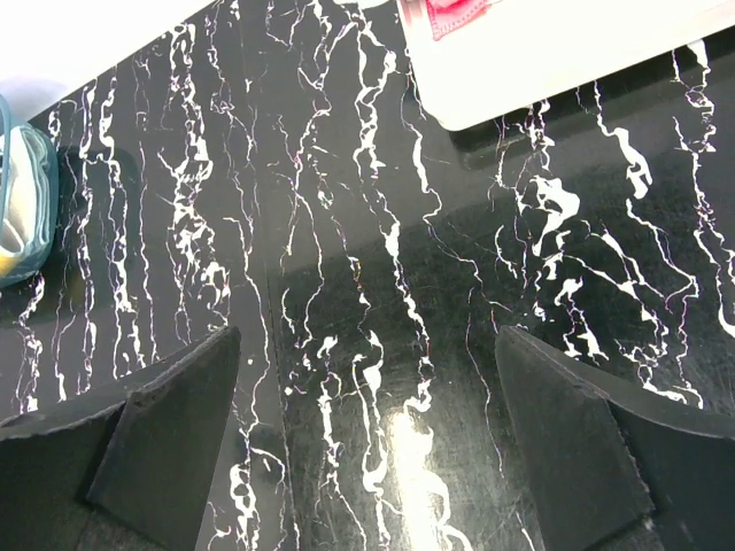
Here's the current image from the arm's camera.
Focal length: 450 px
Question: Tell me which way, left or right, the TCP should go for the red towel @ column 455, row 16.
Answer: Right

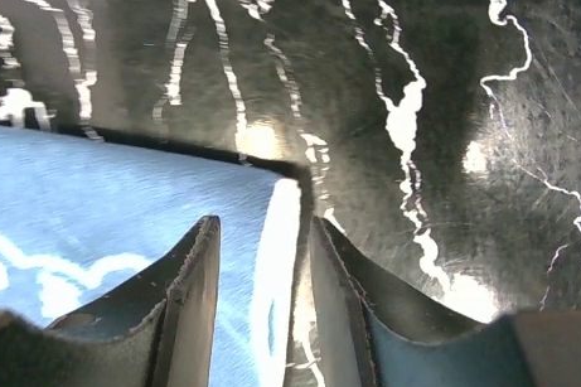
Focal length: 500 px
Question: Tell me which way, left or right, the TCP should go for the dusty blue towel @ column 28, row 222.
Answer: Left

